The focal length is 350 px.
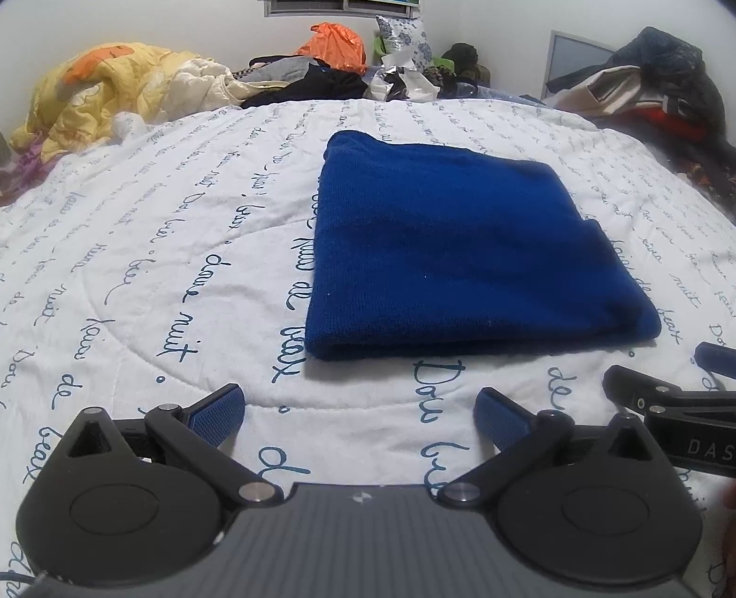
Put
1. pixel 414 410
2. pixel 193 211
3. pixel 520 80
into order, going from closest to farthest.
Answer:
pixel 414 410 < pixel 193 211 < pixel 520 80

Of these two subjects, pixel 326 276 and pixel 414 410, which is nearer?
pixel 414 410

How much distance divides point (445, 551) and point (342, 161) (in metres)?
0.26

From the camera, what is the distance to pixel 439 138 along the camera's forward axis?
0.46 meters

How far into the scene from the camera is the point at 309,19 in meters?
1.75

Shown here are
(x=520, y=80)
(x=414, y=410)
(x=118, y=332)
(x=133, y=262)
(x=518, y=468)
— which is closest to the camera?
(x=518, y=468)

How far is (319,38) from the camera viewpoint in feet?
4.15

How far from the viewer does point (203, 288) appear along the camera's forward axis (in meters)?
0.20

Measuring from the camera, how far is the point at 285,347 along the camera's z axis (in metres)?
0.17

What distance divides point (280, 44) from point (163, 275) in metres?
2.32

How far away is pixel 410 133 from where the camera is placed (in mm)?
473

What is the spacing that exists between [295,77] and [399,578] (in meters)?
1.10

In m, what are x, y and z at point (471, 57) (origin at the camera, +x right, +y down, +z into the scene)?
(0.873, -2.011, 2.302)

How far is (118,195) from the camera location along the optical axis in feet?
1.04

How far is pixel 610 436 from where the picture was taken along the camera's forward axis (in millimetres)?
71

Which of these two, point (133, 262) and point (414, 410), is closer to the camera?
point (414, 410)

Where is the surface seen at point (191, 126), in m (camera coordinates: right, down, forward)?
(-0.323, -0.321, 0.528)

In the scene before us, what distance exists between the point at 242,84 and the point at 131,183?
1.653 feet

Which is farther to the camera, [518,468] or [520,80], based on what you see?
[520,80]

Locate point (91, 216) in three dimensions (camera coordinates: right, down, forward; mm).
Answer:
(-299, -93, 284)

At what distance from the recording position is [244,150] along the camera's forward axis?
408 millimetres

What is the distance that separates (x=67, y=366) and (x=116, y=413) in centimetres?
6.0

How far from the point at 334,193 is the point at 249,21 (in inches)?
89.60
